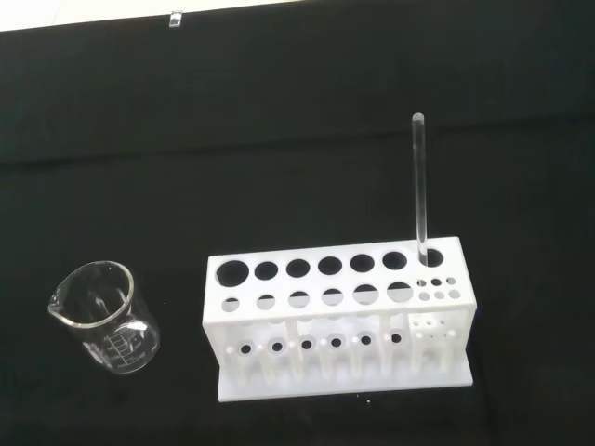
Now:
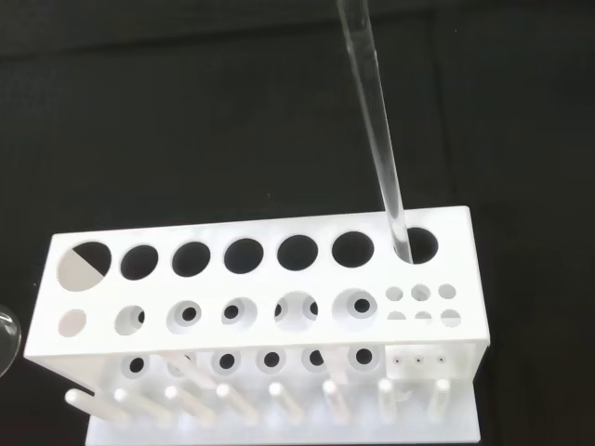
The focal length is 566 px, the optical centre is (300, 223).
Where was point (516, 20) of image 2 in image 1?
[474, 136]
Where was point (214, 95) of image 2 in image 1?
[277, 180]
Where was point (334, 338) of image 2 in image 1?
[390, 306]
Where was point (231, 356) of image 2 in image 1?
[309, 342]
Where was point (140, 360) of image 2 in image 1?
[248, 346]
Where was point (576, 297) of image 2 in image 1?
[524, 300]
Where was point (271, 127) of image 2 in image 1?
[319, 201]
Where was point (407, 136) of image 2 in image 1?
[410, 206]
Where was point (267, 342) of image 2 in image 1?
[351, 310]
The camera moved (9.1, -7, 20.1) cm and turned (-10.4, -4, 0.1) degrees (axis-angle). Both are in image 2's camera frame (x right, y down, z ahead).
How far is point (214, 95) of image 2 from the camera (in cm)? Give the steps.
In image 1: (277, 180)
Lens distortion: small
Corrected for the turn = (277, 180) rotated by (10.4, 4, -0.1) degrees = (316, 74)
Disparity in x = 316 − 214 = 102 px
Pixels from centre = 316 − 300 = 16 px
Depth = (focal length × move right − pixels from centre × move ahead) / disparity = (566 × 9.1 − 16 × 20.1) / 102 = (5150.6 − 321.6) / 102 = 4829 / 102 = 47.3 cm
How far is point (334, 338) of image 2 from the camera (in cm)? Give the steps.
In image 1: (390, 306)
Lens distortion: small
Corrected for the turn = (390, 306) rotated by (10.4, 4, -0.1) degrees = (430, 203)
Disparity in y = 203 − 338 = -135 px
Pixels from centre = 203 − 223 = -20 px
Depth = (focal length × move down − pixels from centre × move ahead) / disparity = (566 × (-7) − (-20) × 20.1) / (-135) = (-3962 − (-402)) / (-135) = -3560 / (-135) = 26.4 cm
